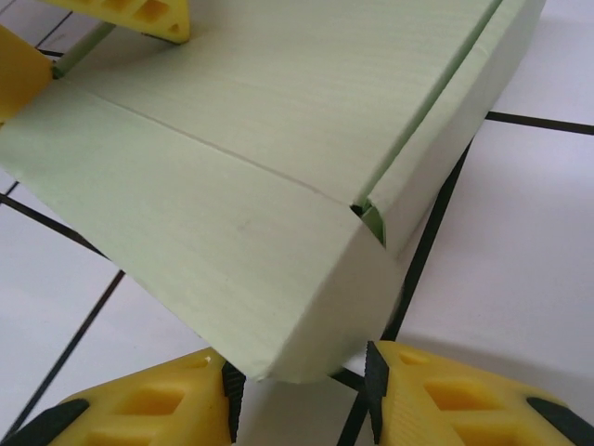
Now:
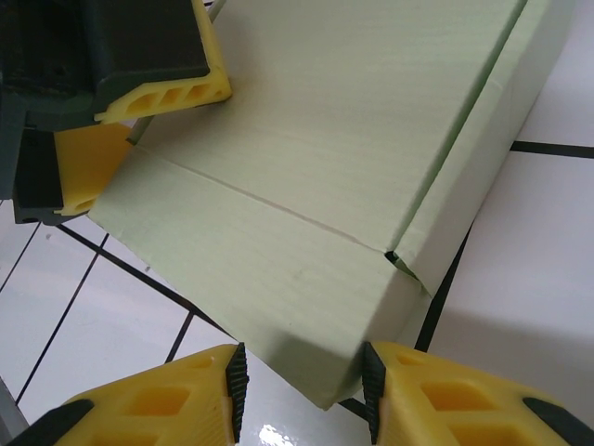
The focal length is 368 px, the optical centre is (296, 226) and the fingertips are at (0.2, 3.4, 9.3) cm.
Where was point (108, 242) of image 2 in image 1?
[16, 191]
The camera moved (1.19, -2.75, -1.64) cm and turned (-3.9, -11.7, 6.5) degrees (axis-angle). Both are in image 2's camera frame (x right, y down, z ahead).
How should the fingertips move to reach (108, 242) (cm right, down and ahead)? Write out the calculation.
Same point in image 1: (16, 191)
Lens distortion: small
Without the rotation = (16, 191) rotated by (3.9, 11.7, -6.5) degrees = (116, 196)
Parallax in y = 196 − 242 = -46 px
Pixels from centre = 196 − 226 = -30 px
Depth = (focal length × move down − pixels from centre × move ahead) ÷ parallax = (368 × (-2.75) − (-30) × (-1.64)) ÷ (-46) = (-1012 − 49.2) ÷ (-46) = -1061.2 ÷ (-46) = 23.1 cm
Right of the camera ≈ -12.0 cm
Down from the camera ≈ 1.0 cm
Offset = (right, down, depth) − fingertips = (-12.0, 1.0, 23.1) − (0.2, 3.4, 9.3) = (-12.2, -2.4, 13.8) cm
If I closed now, would that point be between the fingertips? no
